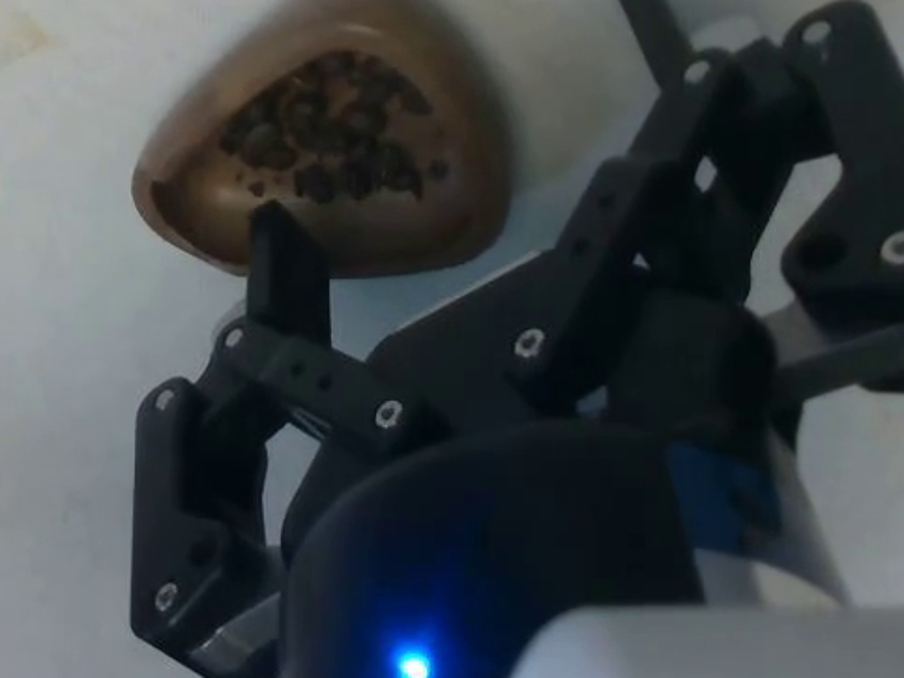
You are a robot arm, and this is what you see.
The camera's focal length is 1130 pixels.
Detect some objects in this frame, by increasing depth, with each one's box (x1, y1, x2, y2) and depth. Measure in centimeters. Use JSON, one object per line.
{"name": "dark brown dried pellet", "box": [313, 52, 352, 79], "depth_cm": 26.5}
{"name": "dark brown dried pellet", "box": [399, 86, 432, 116], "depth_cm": 26.7}
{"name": "dark brown dried pellet", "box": [357, 81, 395, 107], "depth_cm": 26.8}
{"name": "dark brown dried pellet", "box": [341, 101, 387, 137], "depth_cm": 27.3}
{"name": "dark brown dried pellet", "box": [283, 94, 328, 150], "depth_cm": 27.4}
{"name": "dark brown dried pellet", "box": [234, 88, 281, 129], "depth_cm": 27.5}
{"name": "dark brown dried pellet", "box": [299, 120, 346, 155], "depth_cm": 27.8}
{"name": "dark brown dried pellet", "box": [346, 135, 380, 163], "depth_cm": 27.9}
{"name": "dark brown dried pellet", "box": [376, 140, 414, 182], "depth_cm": 27.9}
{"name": "dark brown dried pellet", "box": [386, 169, 423, 199], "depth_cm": 28.3}
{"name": "dark brown dried pellet", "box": [240, 124, 281, 169], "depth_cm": 28.3}
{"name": "dark brown dried pellet", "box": [219, 127, 245, 155], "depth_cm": 28.4}
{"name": "dark brown dried pellet", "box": [262, 142, 298, 170], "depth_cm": 28.4}
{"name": "dark brown dried pellet", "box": [339, 161, 374, 200], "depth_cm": 28.5}
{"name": "dark brown dried pellet", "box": [294, 163, 335, 204], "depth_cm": 28.6}

